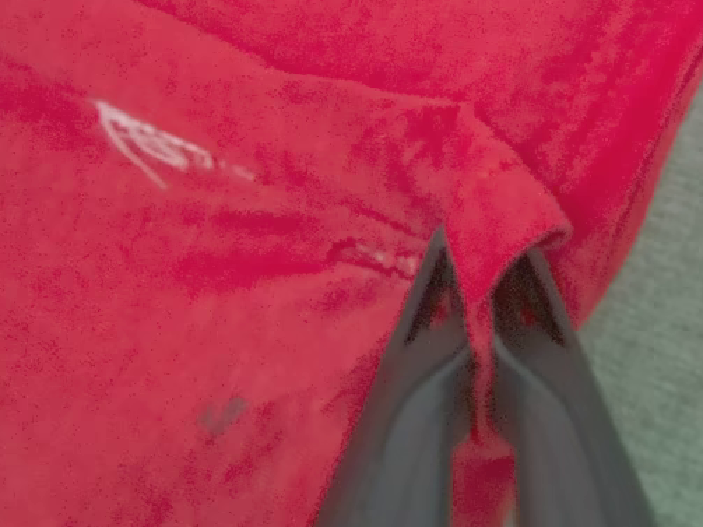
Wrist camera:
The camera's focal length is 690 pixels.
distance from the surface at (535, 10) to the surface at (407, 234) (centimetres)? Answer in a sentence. The surface at (535, 10) and the surface at (407, 234) sit about 4.1 centimetres from each other.
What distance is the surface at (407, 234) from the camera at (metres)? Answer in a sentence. The distance between the lens and the surface at (407, 234) is 0.105 metres.
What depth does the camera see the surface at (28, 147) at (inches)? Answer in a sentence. From the viewpoint of this photo, the surface at (28, 147) is 4.7 inches away.
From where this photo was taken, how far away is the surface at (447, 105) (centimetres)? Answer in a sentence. From the viewpoint of this photo, the surface at (447, 105) is 10.4 centimetres away.
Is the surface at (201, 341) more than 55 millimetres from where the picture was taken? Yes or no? yes
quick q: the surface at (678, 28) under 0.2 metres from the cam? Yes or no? yes
